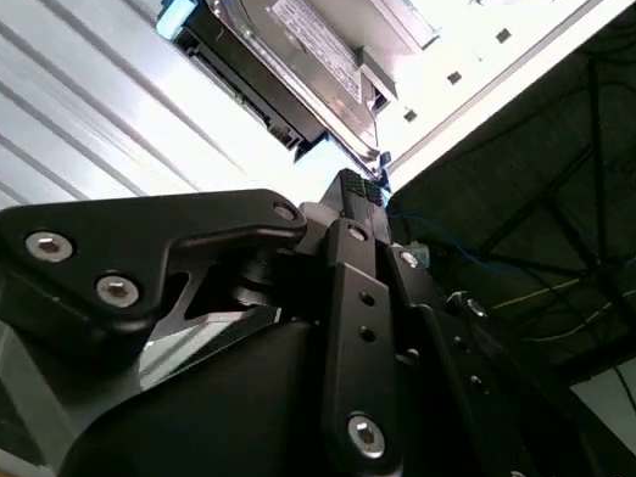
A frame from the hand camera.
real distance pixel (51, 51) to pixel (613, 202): 1372 millimetres
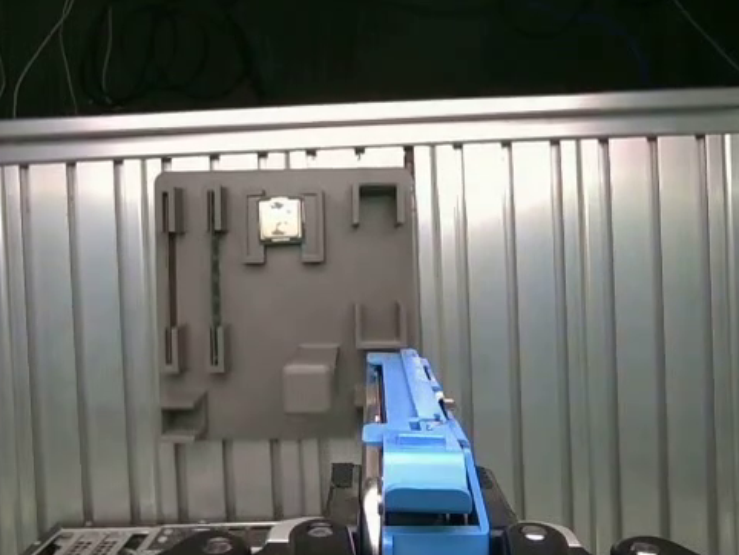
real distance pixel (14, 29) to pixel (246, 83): 533 millimetres
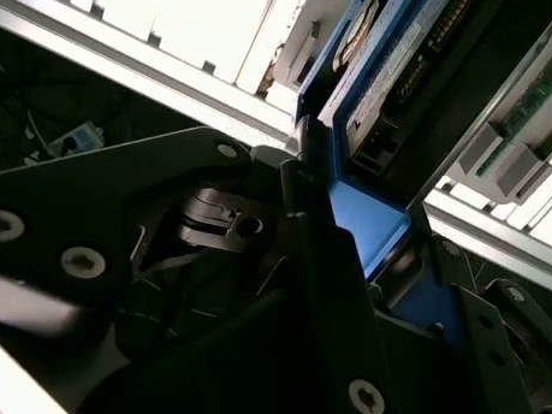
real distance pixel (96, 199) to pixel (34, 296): 22 millimetres
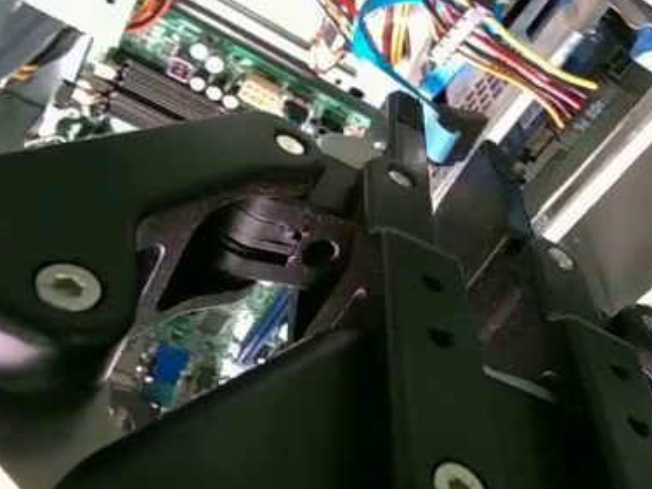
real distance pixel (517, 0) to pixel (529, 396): 207 millimetres
